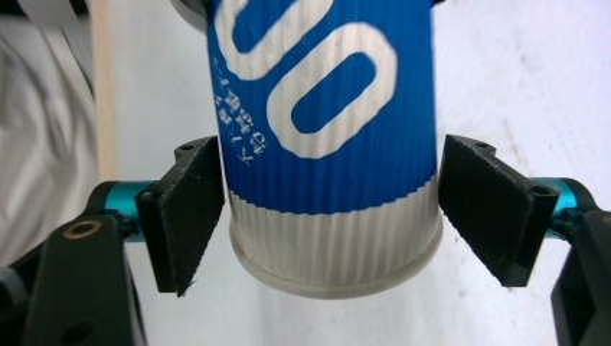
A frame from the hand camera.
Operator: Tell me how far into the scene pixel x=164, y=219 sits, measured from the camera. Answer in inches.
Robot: approximately 2.8 inches
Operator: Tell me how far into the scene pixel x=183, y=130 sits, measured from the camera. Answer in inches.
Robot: approximately 7.7 inches
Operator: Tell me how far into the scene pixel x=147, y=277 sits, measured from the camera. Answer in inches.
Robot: approximately 6.8 inches
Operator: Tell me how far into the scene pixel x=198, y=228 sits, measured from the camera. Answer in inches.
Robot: approximately 3.4 inches
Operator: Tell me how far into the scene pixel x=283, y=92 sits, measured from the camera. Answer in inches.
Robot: approximately 2.6 inches
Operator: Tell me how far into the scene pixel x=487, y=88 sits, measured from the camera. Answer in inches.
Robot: approximately 8.9 inches
